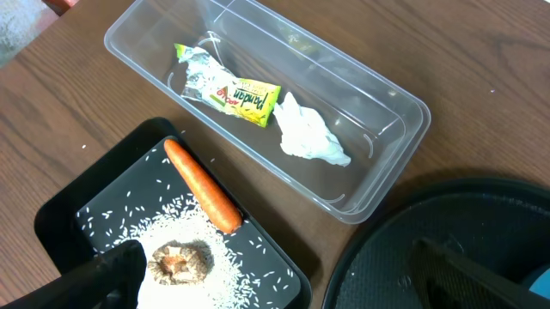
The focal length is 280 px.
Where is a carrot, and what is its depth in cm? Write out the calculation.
Pixel: (203, 185)
Edges: (192, 192), (210, 177)
Size in the image = √((210 - 192)² + (192 - 177)²) = 23 px
True size ≈ 2.8 cm
Depth = focal length · true size / size in the image = 280 · 2.8 / 23 = 34.1 cm
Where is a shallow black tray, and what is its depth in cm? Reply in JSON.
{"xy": [60, 214], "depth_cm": 33.2}
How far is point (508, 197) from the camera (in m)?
0.315
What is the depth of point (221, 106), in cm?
35.5
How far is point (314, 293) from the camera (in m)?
0.306
